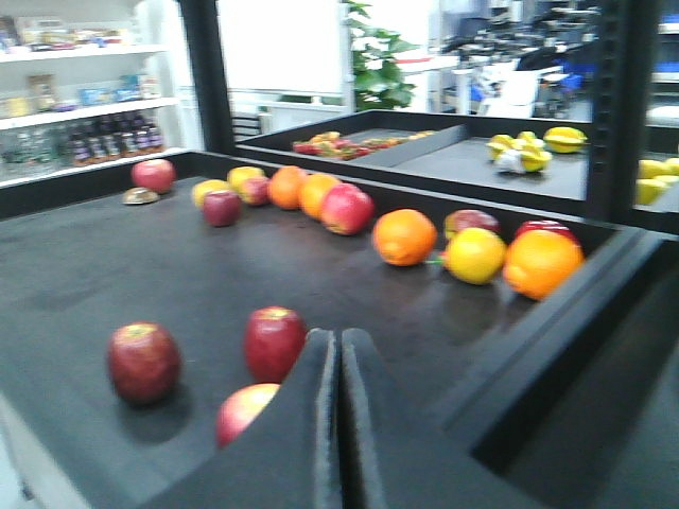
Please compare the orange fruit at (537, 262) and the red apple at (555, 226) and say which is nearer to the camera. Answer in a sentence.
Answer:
In the depth comparison of the orange fruit at (537, 262) and the red apple at (555, 226), the closer one is the orange fruit.
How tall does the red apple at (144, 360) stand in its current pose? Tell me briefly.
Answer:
The red apple at (144, 360) stands 8.0 centimetres high.
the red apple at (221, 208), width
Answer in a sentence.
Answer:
The physical width of the red apple at (221, 208) comes out to 7.5 centimetres.
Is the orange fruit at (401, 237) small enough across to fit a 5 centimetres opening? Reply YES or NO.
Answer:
NO
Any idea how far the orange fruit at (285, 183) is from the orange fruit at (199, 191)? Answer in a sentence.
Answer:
distance from the orange fruit at (285, 183) to the orange fruit at (199, 191) is roughly 18.6 centimetres
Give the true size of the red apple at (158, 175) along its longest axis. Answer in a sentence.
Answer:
The overall length of the red apple at (158, 175) works out to 10.4 centimetres.
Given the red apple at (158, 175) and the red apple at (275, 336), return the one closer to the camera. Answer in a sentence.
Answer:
Out of the red apple at (158, 175) and the red apple at (275, 336), closest to the camera is the red apple at (275, 336).
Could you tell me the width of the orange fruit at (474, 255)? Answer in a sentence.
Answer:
The width across the orange fruit at (474, 255) works out to 8.1 centimetres.
